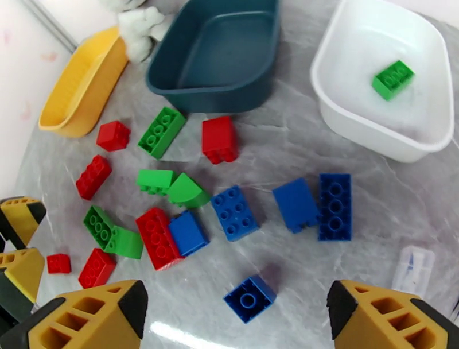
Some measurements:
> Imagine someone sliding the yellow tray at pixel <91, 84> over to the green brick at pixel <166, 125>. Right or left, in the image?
Right
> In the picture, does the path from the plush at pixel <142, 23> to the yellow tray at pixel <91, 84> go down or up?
Down
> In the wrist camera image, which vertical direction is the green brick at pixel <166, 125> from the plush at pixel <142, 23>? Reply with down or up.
Down
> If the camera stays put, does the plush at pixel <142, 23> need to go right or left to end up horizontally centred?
Right
